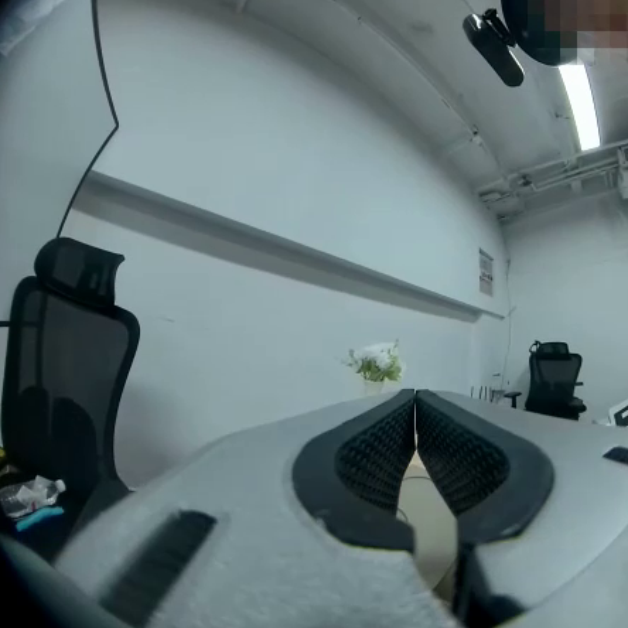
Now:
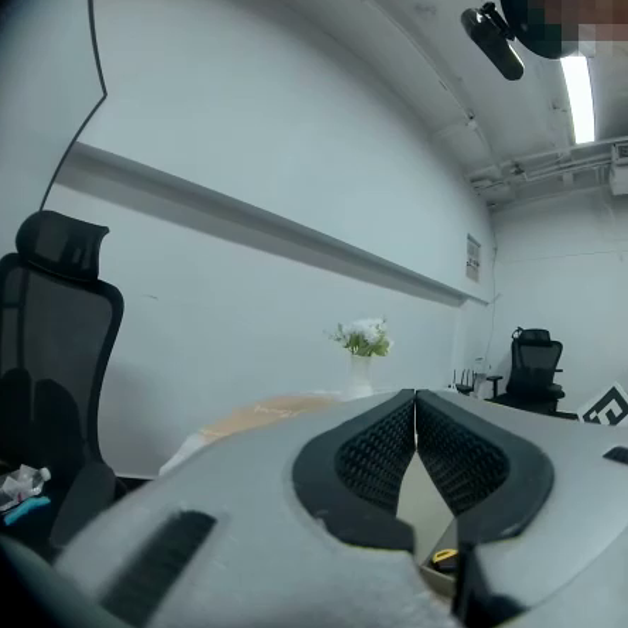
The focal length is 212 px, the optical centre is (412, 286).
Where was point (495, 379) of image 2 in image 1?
[514, 396]
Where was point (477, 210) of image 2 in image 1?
[487, 223]
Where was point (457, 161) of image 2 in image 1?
[464, 177]
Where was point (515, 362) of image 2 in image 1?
[534, 377]
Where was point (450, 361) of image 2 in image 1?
[467, 378]
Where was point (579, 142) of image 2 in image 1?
[584, 148]
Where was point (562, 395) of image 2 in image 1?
[583, 409]
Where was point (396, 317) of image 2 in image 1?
[410, 336]
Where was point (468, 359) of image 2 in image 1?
[486, 376]
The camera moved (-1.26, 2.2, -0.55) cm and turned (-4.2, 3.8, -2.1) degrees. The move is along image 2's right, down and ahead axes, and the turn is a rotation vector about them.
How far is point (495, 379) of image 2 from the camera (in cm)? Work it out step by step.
In image 1: (514, 396)
Lens distortion: too large to triangulate
Depth by eye ≈ 181.0 cm
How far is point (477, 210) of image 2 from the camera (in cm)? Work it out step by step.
In image 1: (487, 223)
Lens distortion: small
Without the rotation = (487, 223) rotated by (4.2, -3.8, 2.1) degrees = (476, 210)
Shift in x = 476 − 477 = -1 px, too small to triangulate
Depth by eye ≈ 279.6 cm
